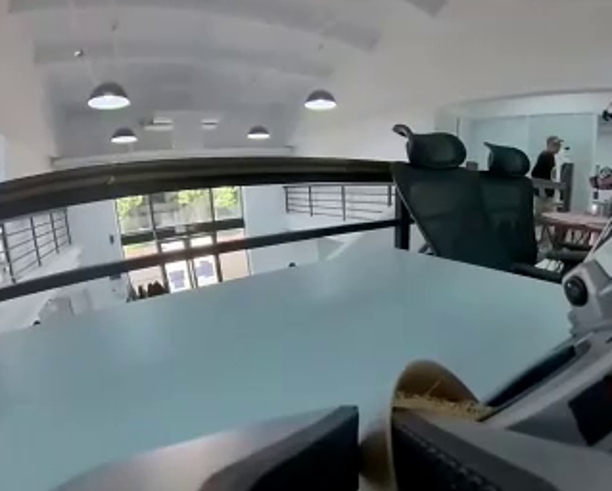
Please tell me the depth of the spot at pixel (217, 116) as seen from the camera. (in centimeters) around 623.3 centimeters
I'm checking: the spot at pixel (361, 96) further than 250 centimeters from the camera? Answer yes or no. yes
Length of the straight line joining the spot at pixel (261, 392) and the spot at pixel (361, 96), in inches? around 232.3 inches
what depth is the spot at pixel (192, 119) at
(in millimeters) around 6036 millimeters
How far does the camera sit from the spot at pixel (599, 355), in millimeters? around 70 millimeters
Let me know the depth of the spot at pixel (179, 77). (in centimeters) around 494.7 centimeters
